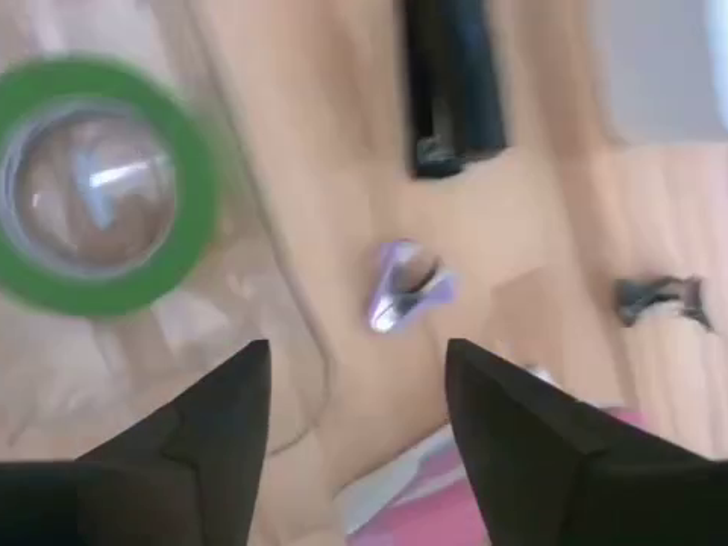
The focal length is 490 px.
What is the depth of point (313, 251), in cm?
28.7
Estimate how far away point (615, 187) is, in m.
0.33
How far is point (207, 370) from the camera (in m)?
0.28
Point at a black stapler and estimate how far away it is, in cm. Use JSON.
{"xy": [457, 134], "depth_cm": 24.3}
